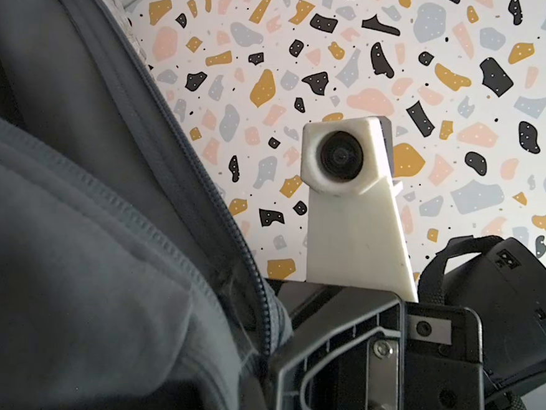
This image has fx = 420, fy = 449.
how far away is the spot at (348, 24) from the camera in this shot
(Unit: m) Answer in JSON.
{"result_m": 0.708}
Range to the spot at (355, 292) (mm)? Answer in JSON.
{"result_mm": 173}
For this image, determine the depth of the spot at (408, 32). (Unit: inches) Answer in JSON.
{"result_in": 27.5}
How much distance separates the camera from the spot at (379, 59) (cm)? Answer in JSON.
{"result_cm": 70.5}
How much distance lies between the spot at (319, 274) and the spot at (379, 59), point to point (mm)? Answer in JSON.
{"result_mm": 577}
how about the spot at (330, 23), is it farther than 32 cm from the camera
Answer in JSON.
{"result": true}
